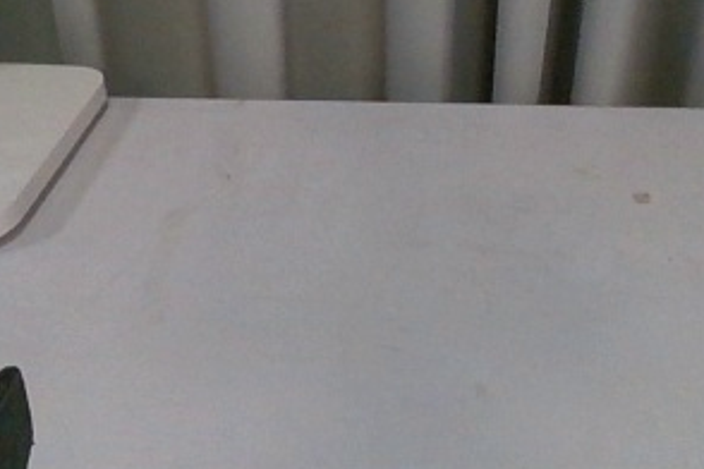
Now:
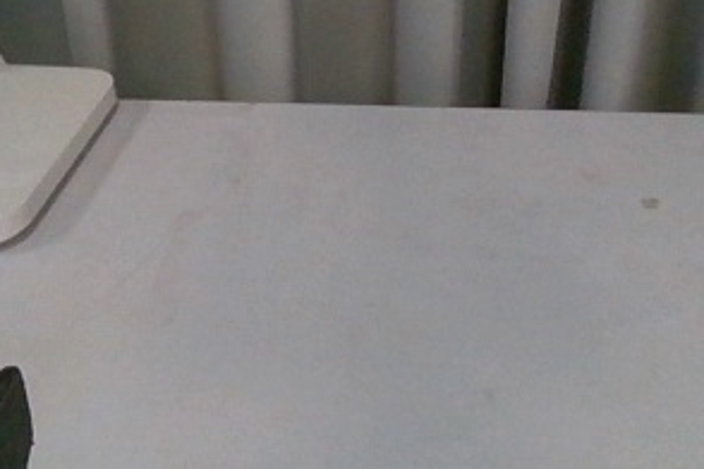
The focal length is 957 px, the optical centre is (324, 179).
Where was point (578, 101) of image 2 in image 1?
[569, 96]
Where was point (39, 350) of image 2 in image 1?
[30, 349]
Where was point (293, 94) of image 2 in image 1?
[283, 91]
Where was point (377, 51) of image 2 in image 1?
[368, 48]
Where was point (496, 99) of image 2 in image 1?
[488, 94]
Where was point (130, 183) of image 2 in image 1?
[121, 181]
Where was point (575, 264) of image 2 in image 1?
[567, 259]
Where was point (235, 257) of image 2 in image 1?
[227, 255]
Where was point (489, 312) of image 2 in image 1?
[481, 308]
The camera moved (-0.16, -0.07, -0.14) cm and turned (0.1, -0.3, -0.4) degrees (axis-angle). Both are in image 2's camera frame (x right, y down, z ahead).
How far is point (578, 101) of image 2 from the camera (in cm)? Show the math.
Same point in image 1: (569, 96)
Lens distortion: small
Without the rotation = (569, 96) rotated by (-0.1, 0.3, 0.4) degrees = (575, 99)
Disparity in x = 575 - 578 = -3 px, too small to triangulate
Depth ≈ 57.6 cm
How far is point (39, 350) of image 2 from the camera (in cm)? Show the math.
Same point in image 1: (30, 349)
Lens distortion: small
Without the rotation = (30, 349) rotated by (-0.1, 0.3, 0.4) degrees = (34, 348)
Disparity in x = 34 - 39 = -5 px, too small to triangulate
Depth ≈ 37.1 cm
